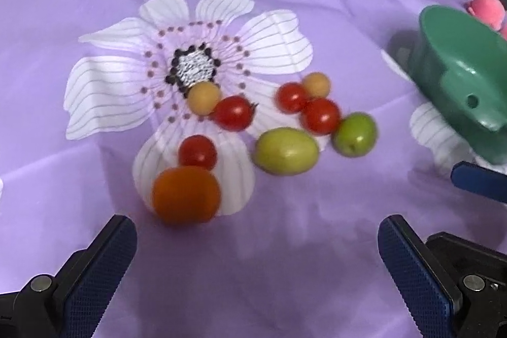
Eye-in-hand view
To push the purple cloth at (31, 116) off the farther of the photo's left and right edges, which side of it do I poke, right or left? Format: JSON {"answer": "left"}
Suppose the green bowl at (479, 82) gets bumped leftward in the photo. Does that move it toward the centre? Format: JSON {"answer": "yes"}
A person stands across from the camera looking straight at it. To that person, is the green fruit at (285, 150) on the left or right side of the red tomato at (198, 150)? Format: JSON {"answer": "left"}
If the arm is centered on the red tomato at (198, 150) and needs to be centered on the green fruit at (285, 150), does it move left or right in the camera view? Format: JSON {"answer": "right"}
